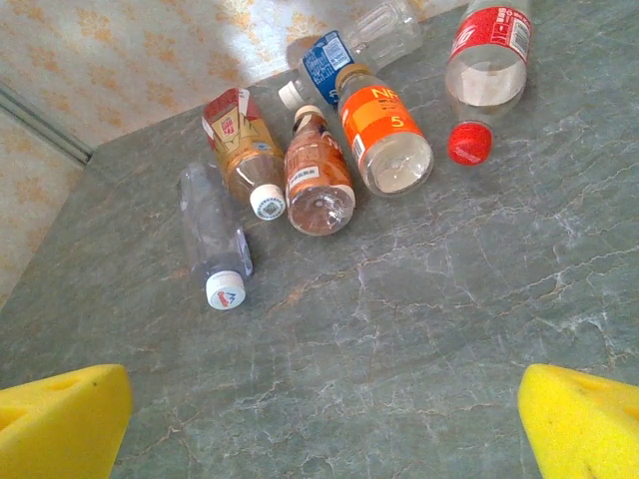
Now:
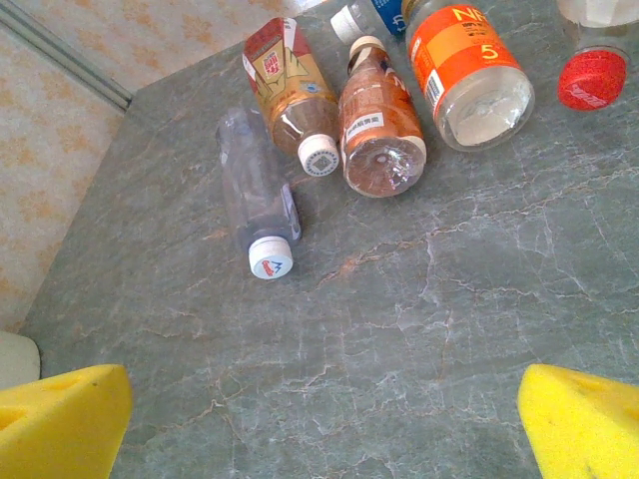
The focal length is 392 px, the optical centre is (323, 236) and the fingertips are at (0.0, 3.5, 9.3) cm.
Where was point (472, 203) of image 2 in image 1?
[393, 238]
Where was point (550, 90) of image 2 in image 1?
[448, 150]
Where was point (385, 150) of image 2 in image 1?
[321, 196]
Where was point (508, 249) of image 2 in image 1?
[420, 273]
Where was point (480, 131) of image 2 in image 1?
[396, 181]
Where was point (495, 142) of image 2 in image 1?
[409, 190]
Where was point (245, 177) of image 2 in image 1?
[203, 222]
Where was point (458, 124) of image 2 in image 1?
[378, 175]
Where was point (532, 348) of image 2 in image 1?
[439, 349]
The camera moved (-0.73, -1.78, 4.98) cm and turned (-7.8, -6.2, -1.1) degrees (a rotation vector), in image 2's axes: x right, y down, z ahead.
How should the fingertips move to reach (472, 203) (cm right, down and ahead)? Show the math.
Match in image 1: (393, 238)
Lens distortion: small
With the camera's turn undone = (393, 238) rotated by (7.8, 6.2, 1.1) degrees = (439, 185)
Shift in x = 439 − 472 = -33 px
Pixels from centre = 439 − 323 = 116 px
Depth = (focal length × move right − pixels from centre × move ahead) / shift = (392 × (-0.73) − 116 × 4.98) / (-33) = (-286.16 − 577.68) / (-33) = -863.84 / (-33) = 26.2 cm
Right of the camera = (x − centre x) × depth / focal length = (472 − 323) × 26.2 / 392 = 10.0 cm
Down from the camera = (y − centre y) × depth / focal length = (203 − 236) × 26.2 / 392 = -2.2 cm
From the fingertips = (right, down, depth) − fingertips = (10.0, -2.2, 26.2) − (0.0, 3.5, 9.3) = (10.0, -5.7, 16.9) cm
Between the fingers? no
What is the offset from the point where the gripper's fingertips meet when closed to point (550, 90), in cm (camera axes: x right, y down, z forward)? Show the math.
Match in image 1: (448, 150)
Lens distortion: small
With the camera's turn undone = (448, 150) rotated by (7.8, 6.2, 1.1) degrees = (505, 90)
Shift in x = 505 − 550 = -45 px
Pixels from centre = 505 − 323 = 182 px
Depth = (focal length × move right − pixels from centre × move ahead) / shift = (392 × (-0.73) − 182 × 4.98) / (-45) = (-286.16 − 906.36) / (-45) = -1192.52 / (-45) = 26.5 cm
Right of the camera ≈ 15.6 cm
Down from the camera ≈ -10.0 cm
From the fingertips = (right, down, depth) − fingertips = (15.6, -10.0, 26.5) − (0.0, 3.5, 9.3) = (15.6, -13.5, 17.2) cm
Between the fingers? no
